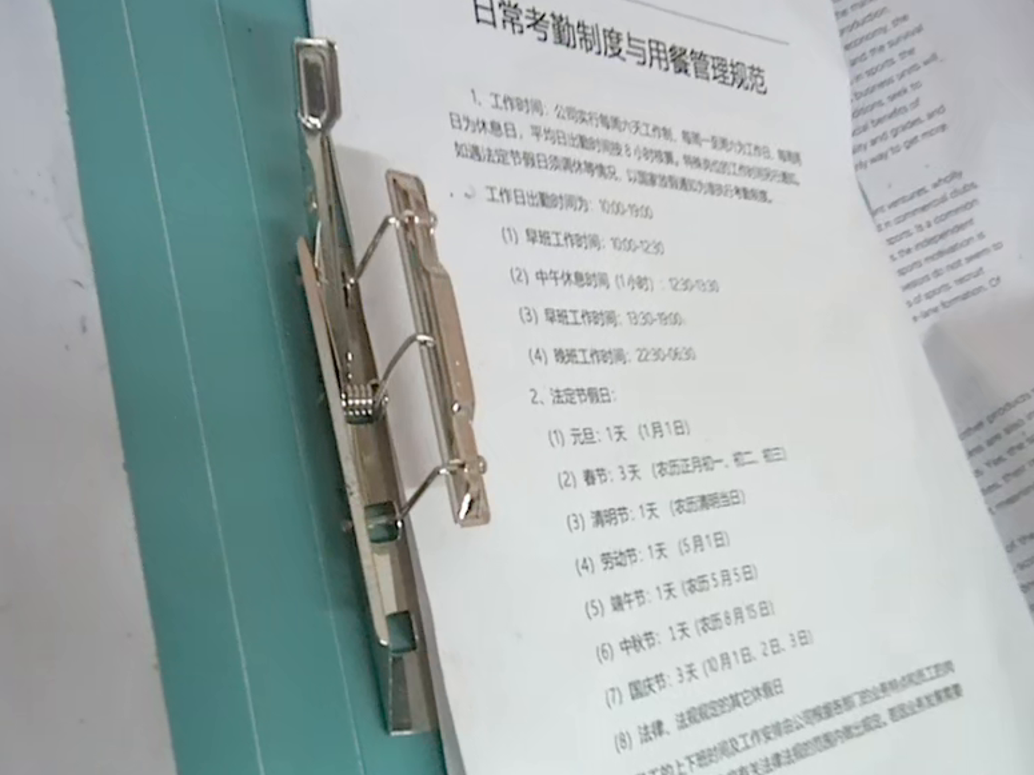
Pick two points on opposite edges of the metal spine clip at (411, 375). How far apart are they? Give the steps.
True size ≈ 2.9 cm
Edges: (326, 392), (468, 365)
Apparent size = √((468 - 326)² + (392 - 365)²) = 145 px
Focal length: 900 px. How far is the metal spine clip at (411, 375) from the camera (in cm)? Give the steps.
Depth = focal length × true size / apparent size = 900 × 2.9 / 145 = 18.0 cm
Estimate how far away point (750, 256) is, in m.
0.286
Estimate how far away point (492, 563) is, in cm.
20.6
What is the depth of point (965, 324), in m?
0.321
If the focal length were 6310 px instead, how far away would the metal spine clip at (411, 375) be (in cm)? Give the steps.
Depth = focal length × true size / apparent size = 6310 × 2.9 / 145 = 126.2 cm
